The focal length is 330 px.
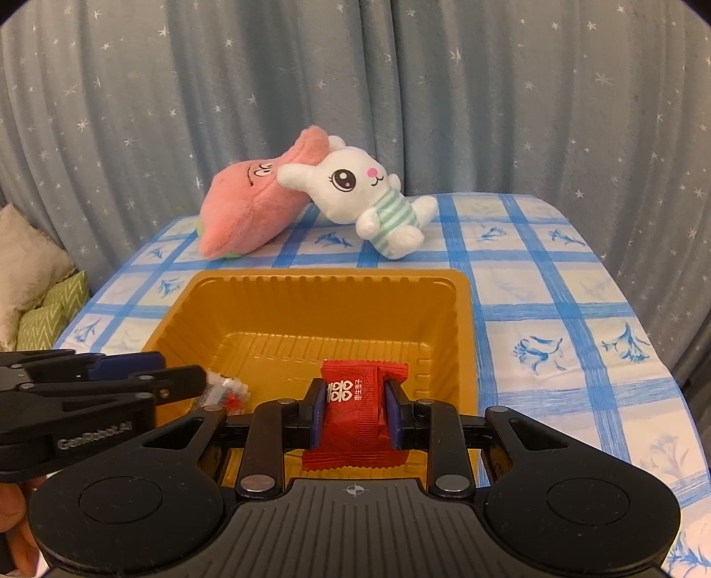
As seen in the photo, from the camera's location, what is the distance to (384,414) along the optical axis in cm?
12.3

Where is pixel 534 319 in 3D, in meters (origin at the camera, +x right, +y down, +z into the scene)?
(0.183, 0.013, 0.305)

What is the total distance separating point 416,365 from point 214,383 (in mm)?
177

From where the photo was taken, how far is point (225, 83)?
51.0cm

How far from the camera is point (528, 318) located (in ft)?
1.01

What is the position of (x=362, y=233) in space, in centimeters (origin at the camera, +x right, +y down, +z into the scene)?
(0.8, -8.5, 37.6)

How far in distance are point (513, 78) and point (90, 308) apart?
851 mm

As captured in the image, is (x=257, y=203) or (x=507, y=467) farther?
(x=257, y=203)

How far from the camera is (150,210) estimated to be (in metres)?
0.72

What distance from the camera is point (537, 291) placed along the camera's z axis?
336mm

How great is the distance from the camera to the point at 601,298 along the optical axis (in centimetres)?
31.0

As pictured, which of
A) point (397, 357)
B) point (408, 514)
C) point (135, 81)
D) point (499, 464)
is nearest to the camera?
point (408, 514)

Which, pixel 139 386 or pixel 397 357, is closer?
pixel 139 386

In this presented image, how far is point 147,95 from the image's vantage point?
0.51m

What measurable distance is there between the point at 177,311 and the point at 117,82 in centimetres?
67.4

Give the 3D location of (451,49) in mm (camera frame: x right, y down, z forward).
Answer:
(151, -409, 392)

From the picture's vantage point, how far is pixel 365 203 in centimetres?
37.1

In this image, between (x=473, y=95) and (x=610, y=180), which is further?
(x=610, y=180)

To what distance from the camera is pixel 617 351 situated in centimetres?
25.2

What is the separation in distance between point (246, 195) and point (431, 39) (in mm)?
407

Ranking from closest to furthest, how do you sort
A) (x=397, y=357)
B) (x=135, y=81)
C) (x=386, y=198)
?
(x=397, y=357), (x=386, y=198), (x=135, y=81)

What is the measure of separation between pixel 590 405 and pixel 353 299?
231 mm

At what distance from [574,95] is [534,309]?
482 mm
